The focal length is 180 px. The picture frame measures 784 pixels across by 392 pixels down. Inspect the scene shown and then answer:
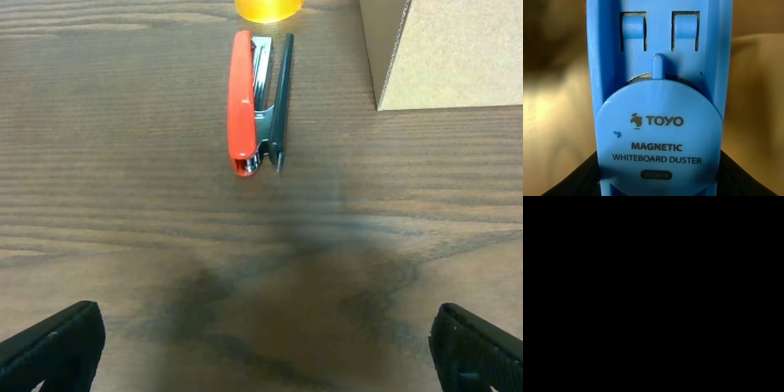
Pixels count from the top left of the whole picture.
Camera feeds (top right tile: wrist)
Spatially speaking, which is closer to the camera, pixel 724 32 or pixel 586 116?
pixel 724 32

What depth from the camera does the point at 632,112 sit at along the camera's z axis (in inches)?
2.60

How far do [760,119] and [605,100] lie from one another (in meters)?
0.288

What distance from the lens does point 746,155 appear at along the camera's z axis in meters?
0.285

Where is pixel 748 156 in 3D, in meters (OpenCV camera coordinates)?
(0.157, 0.095, 0.285)

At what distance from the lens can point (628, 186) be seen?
0.075 m

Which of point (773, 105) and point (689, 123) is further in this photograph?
point (773, 105)

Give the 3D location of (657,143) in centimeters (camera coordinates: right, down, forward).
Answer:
(0.1, 1.7, 6.8)

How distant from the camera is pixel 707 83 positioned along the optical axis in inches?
2.82

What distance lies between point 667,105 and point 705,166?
30 millimetres

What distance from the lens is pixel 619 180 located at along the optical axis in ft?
0.245

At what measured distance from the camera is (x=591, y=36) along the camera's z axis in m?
0.067

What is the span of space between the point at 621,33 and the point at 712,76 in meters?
0.042

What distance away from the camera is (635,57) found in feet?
0.248

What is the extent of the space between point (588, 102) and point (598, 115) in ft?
0.655

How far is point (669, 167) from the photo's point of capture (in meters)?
0.070

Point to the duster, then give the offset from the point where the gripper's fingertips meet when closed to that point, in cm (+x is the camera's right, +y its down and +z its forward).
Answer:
(658,98), offset (0.0, -3.4, -3.1)

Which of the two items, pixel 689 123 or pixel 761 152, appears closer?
pixel 689 123
